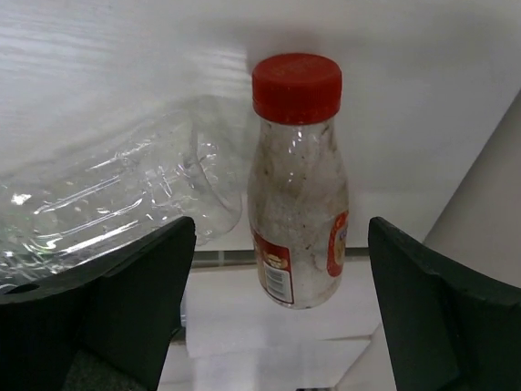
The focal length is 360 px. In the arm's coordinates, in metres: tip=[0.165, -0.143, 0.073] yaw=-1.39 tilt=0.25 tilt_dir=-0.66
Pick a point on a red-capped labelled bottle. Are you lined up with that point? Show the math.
Red-capped labelled bottle: pixel (296, 198)
Where the gripper would land: (268, 166)
Gap right in the image ≈ 0.012 m
Gap up in the image ≈ -0.014 m
Image right, in the arm's axes = (cos(yaw), sin(yaw)) = (cos(-1.39), sin(-1.39)) = (0.180, -0.984)
Image up, in the arm's axes = (-sin(yaw), cos(yaw)) = (0.984, 0.180)
Move = gap right × image right + gap up × image up = 0.012 × (0.180, -0.984) + (-0.014) × (0.984, 0.180) = (-0.012, -0.014) m
Goal = tip + move = (0.165, -0.143) + (-0.012, -0.014) = (0.153, -0.157) m
Length of the move = √((-0.012)² + (-0.014)²) = 0.018 m
Lined up (within 0.02 m)? 0.018 < 0.02, so yes
